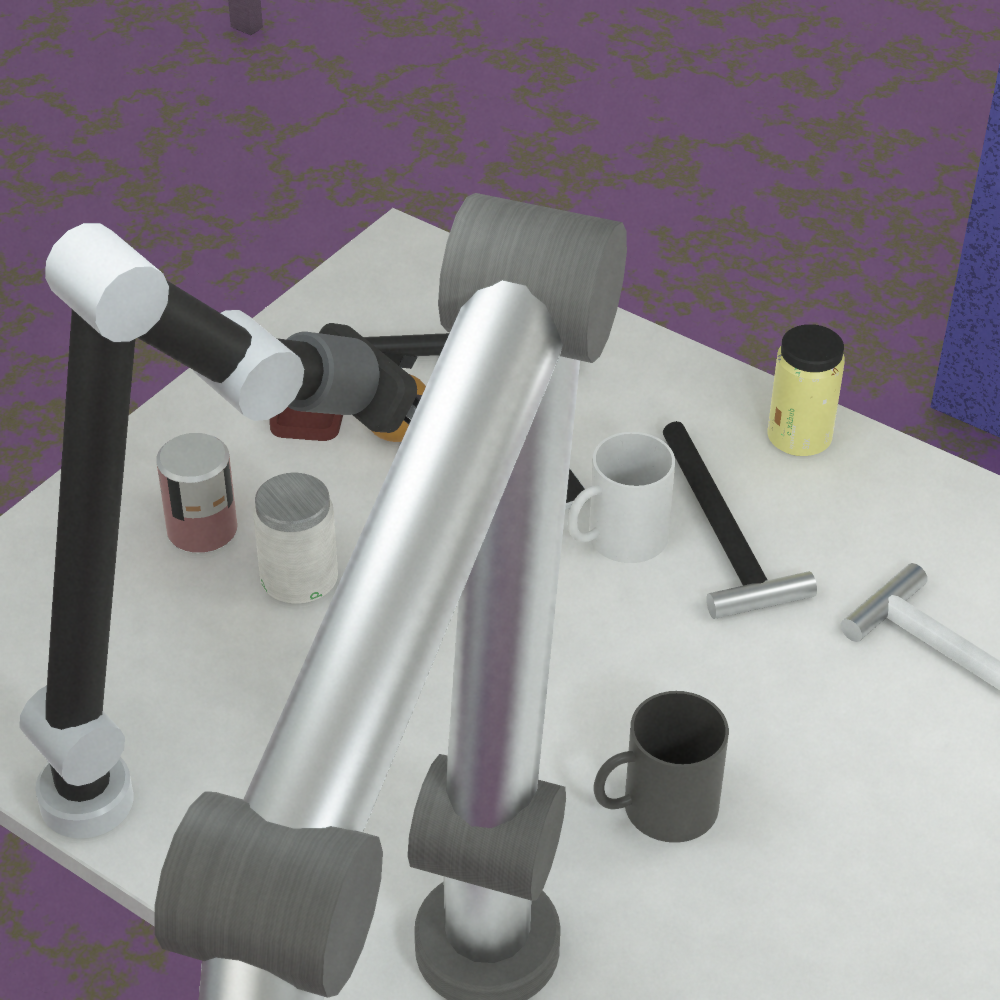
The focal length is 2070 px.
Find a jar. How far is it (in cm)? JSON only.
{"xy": [295, 538], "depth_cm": 203.7}
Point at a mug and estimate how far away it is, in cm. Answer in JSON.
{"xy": [628, 509], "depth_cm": 210.0}
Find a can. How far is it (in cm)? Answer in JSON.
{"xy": [197, 492], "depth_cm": 209.4}
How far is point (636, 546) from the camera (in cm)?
213.7
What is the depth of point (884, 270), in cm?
400.6
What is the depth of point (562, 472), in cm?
147.5
